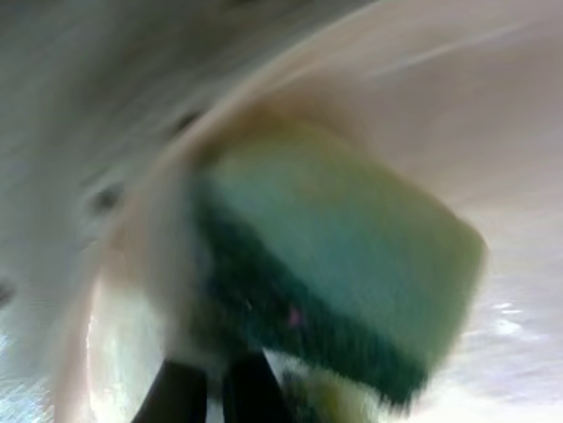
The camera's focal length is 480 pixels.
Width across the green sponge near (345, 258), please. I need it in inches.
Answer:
1.6
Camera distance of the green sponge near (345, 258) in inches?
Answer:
3.7
